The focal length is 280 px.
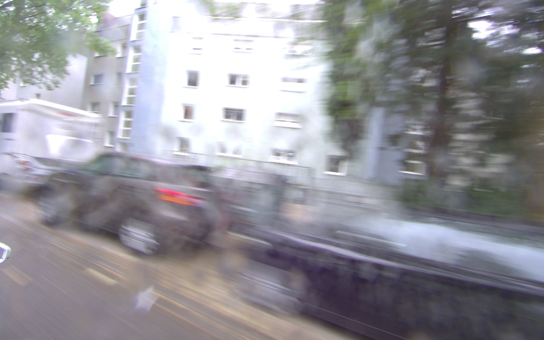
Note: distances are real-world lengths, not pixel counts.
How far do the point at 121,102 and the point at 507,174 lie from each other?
26746mm

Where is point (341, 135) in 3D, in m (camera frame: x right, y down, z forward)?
(2.89, -1.72, 11.76)

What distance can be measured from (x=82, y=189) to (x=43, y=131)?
4.70 metres

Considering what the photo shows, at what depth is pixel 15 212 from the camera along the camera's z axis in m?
6.50

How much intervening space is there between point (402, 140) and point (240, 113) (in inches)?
486

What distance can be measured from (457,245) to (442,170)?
1080 centimetres

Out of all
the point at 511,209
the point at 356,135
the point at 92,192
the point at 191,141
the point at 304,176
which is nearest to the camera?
the point at 92,192

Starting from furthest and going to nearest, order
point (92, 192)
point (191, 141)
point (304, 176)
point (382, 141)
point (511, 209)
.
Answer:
point (191, 141) → point (304, 176) → point (382, 141) → point (511, 209) → point (92, 192)

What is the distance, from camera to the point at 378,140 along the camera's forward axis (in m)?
19.7

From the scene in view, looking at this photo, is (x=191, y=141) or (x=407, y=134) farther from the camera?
(x=191, y=141)

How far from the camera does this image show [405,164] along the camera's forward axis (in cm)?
1682

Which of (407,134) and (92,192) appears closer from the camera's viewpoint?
(92,192)

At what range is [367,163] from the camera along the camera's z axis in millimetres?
20723

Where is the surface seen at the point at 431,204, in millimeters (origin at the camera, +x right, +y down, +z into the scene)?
(5332, 877, 9415)

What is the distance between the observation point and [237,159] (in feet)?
60.7

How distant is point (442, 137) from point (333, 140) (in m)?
4.46

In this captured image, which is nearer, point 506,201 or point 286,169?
point 506,201

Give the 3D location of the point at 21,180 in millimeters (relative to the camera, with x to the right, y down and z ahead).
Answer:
(-6676, 59, 7403)

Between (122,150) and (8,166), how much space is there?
18.0m

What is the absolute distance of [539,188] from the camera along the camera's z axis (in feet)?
14.7

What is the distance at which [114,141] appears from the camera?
24467mm

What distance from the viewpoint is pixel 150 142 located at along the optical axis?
75.3ft

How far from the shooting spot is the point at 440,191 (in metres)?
9.51
